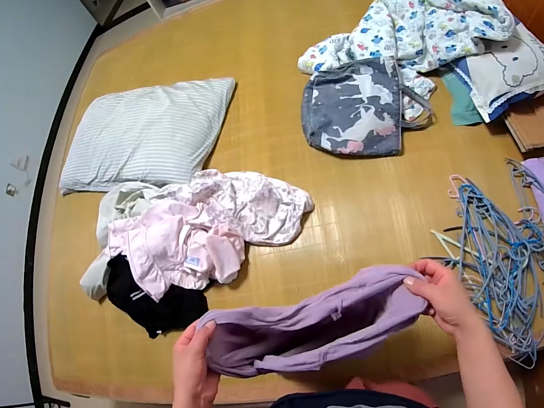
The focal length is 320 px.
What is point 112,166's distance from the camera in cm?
101.5

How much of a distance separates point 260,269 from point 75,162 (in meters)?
0.878

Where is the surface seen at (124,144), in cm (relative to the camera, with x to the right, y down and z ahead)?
(-51.4, -21.3, 98.8)

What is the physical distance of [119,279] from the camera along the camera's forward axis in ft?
2.670

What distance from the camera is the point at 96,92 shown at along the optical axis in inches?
52.00

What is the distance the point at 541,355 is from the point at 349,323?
887mm

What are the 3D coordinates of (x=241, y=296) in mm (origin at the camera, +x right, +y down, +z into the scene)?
(-83, 239, 796)

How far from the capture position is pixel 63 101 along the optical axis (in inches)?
85.37

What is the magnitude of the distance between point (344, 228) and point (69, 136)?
137.0 centimetres

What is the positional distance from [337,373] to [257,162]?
0.628 m

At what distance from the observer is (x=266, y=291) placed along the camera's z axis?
2.574ft

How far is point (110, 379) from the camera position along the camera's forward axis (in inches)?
32.42

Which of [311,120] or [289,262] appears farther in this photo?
[311,120]

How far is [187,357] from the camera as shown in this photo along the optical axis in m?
0.360

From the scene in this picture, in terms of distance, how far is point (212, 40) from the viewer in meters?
1.242

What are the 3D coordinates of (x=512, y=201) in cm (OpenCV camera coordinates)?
(66.7, -2.6, 69.8)

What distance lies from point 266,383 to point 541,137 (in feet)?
3.600

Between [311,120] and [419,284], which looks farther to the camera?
[311,120]

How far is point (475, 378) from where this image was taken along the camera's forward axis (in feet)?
0.985

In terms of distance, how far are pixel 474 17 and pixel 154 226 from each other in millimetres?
1102
